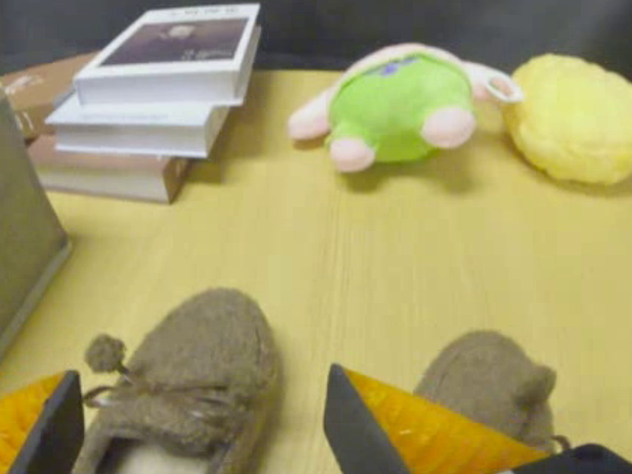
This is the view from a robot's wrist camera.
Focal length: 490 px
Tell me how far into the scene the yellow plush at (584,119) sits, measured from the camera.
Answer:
16.2 inches
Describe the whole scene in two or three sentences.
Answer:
A light wooden-looking table holds a pile of books at the back left, with a green and pink plush toy and a round yellow soft item toward the back right. Two fuzzy brown items sit near the front, close to the dark gripper fingers with orange pads. Part of a grey object shows at the left edge.
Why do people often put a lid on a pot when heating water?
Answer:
A lid traps heat and steam, so the water boils faster.
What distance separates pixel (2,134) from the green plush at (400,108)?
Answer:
12.8 inches
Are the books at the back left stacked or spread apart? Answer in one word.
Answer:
Stacked
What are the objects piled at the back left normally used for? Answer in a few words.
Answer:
Reading
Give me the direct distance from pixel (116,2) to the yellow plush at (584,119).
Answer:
33.2 inches
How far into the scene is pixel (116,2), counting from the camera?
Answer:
31.2 inches
